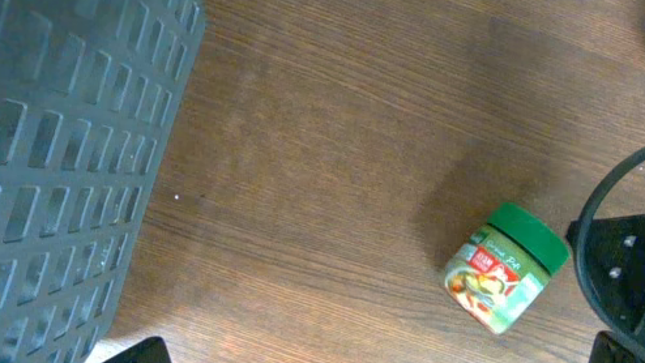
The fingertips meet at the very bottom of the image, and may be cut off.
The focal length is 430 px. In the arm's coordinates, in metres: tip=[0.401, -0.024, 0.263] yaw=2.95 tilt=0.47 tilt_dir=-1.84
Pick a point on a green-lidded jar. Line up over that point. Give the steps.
Green-lidded jar: pixel (511, 257)
Spot straight below the gripper: (370, 251)
Error right in the image ≈ 0.099 m
Error up in the image ≈ 0.002 m
Image right, in the arm's axes = (cos(yaw), sin(yaw)) = (cos(2.95), sin(2.95)) = (-0.982, 0.190)
Image up, in the arm's axes = (-sin(yaw), cos(yaw)) = (-0.190, -0.982)
Move = error right × image right + error up × image up = 0.099 × (-0.982, 0.190) + 0.002 × (-0.190, -0.982) = (-0.098, 0.017) m
New position = tip + move = (0.401, -0.024) + (-0.098, 0.017) = (0.303, -0.007) m
Length of the move = √((-0.098)² + 0.017²) = 0.099 m
Lined up already (within 0.02 m)? 0.099 ≥ 0.02, so no
